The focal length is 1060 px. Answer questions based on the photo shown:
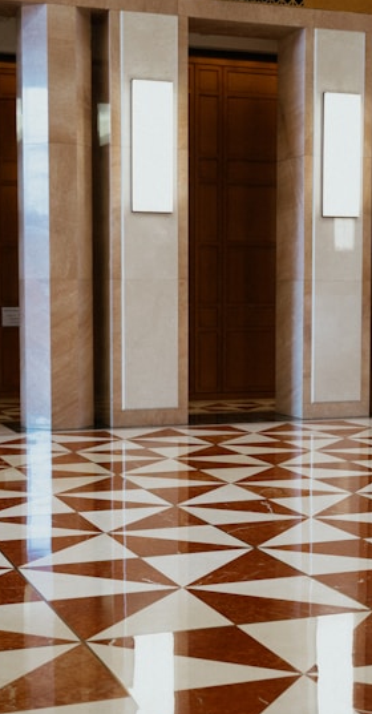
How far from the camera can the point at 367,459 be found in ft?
21.4

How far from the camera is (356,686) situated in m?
2.58

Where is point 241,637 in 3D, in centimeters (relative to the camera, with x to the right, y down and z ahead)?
(16, 79, 297)

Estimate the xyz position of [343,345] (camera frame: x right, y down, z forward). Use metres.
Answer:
(1.34, -0.10, 8.99)

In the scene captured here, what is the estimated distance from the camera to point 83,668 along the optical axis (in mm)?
2714

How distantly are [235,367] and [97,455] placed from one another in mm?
4787

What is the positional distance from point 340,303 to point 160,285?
5.29 feet

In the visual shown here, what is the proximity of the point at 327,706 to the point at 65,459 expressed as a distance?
425 centimetres

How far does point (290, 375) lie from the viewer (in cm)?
912

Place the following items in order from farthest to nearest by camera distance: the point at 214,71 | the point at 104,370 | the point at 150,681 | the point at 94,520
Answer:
the point at 214,71
the point at 104,370
the point at 94,520
the point at 150,681

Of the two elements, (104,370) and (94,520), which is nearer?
(94,520)

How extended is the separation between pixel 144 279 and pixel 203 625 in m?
5.46

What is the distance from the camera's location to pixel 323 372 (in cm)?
896

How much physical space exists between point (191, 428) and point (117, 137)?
2.34 m

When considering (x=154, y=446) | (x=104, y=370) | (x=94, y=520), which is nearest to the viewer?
(x=94, y=520)

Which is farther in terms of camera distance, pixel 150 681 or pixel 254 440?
pixel 254 440

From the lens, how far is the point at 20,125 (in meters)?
8.22

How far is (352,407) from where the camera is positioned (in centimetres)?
911

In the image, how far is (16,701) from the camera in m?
2.48

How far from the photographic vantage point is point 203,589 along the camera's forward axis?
349 cm

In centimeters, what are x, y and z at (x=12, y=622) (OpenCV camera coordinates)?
(-51, 78, 311)

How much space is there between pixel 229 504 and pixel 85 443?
2.54m
